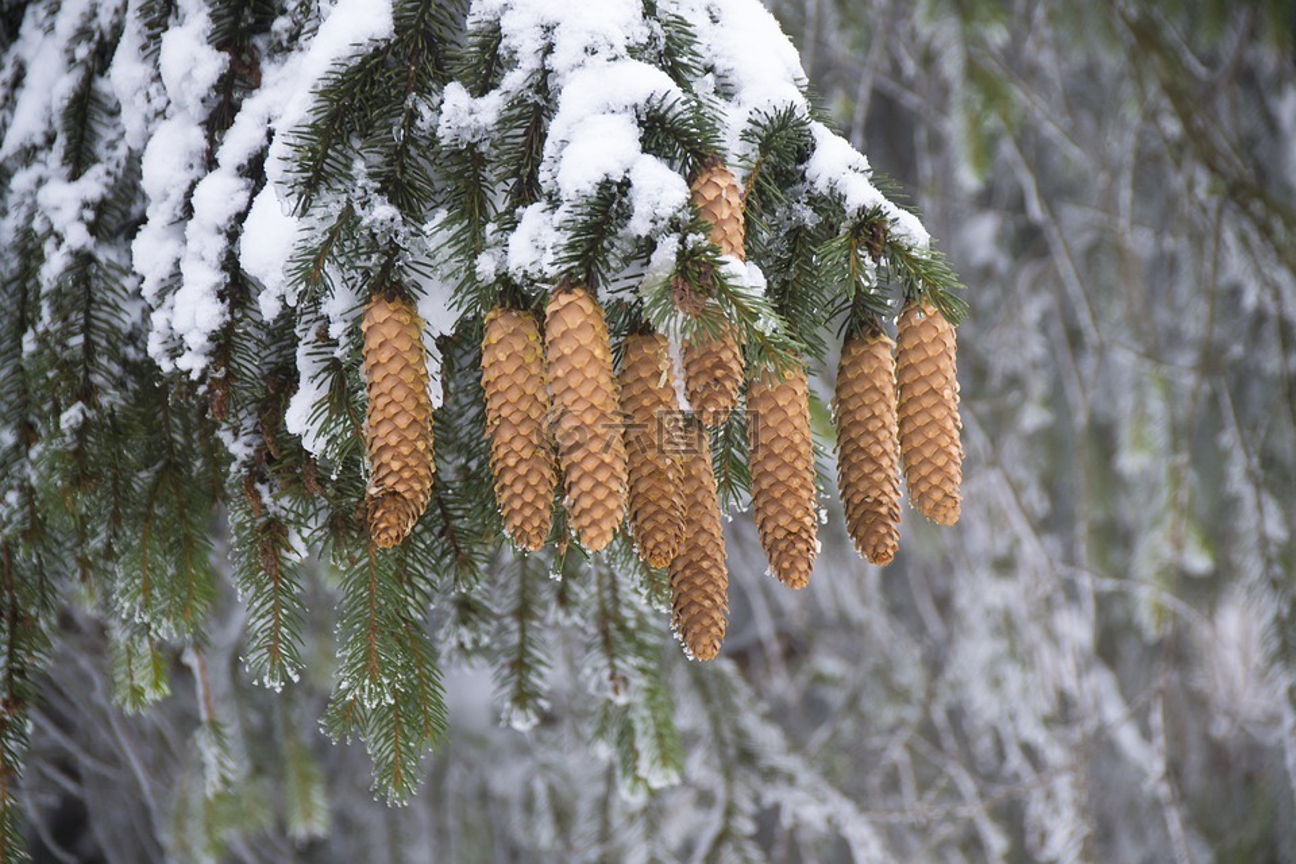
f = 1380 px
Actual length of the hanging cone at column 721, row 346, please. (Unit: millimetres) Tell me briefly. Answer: Somewhere around 129mm.
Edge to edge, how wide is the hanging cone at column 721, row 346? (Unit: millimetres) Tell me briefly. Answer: Around 29mm, I'd say.
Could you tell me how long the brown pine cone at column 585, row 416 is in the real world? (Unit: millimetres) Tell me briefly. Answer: It comes to about 127mm.
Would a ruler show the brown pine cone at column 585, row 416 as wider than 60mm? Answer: No.
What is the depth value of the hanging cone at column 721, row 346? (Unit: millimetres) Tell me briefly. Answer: 673mm, roughly.
